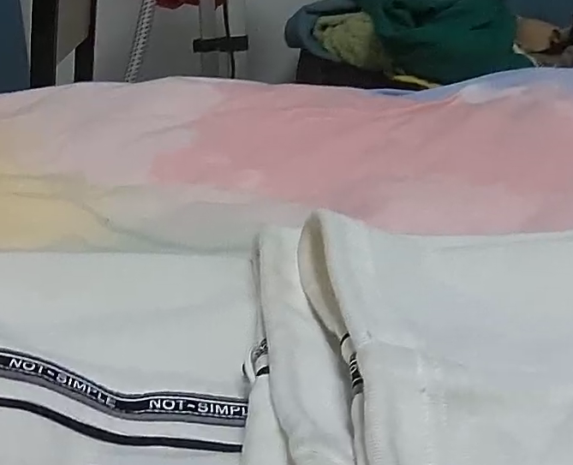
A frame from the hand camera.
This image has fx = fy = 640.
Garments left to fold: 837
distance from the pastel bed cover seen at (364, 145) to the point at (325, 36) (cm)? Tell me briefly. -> Best guess: 105.5 centimetres.
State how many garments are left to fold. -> 837 garments
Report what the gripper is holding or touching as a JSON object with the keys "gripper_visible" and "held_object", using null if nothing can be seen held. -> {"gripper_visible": false, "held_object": null}
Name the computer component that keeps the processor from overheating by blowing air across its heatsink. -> The cooling fan
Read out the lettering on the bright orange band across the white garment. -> The band is black rather than orange, and its lettering reads "NOT-SIMPLE".
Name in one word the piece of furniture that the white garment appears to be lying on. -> Bed
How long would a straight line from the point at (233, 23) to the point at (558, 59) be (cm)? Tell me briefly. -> approx 75.7 centimetres
